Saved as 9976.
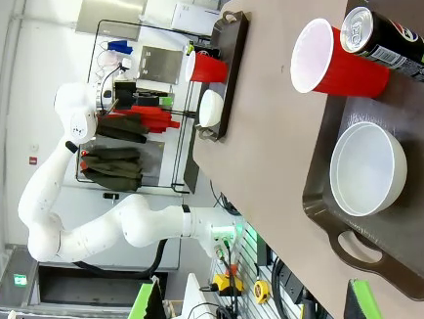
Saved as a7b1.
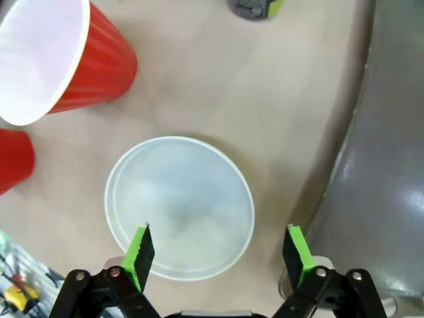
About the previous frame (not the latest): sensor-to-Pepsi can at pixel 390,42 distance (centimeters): 31
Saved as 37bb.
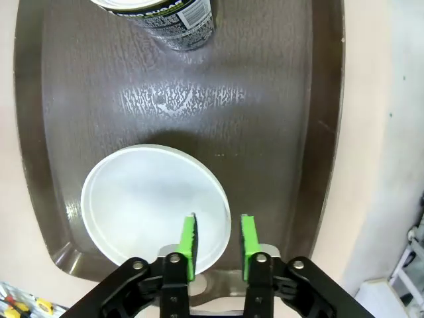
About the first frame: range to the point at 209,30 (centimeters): 442
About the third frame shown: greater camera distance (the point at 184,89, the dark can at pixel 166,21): point at 184,89
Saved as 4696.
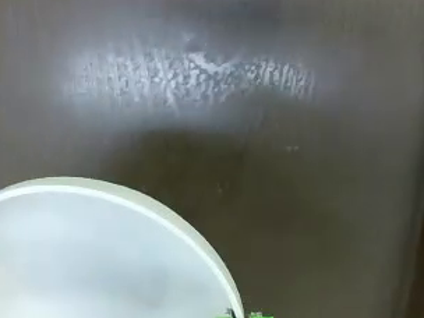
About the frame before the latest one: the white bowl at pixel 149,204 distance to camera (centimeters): 19
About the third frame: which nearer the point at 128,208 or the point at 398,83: point at 128,208
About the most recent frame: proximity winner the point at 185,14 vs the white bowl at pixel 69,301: white bowl at pixel 69,301
